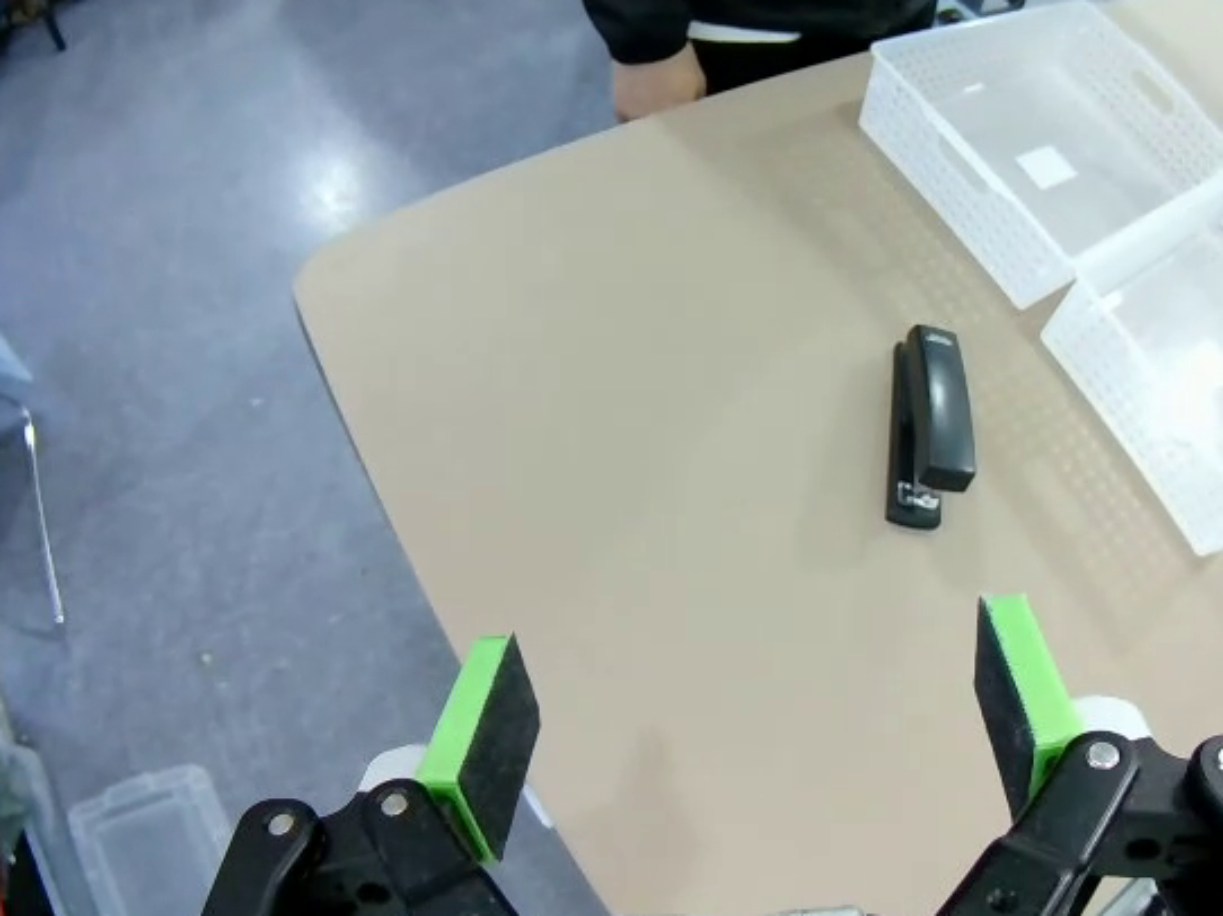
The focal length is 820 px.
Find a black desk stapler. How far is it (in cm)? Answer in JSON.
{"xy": [935, 445], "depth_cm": 42.0}
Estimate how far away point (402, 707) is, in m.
1.18
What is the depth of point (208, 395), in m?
1.36
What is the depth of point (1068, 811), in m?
0.08
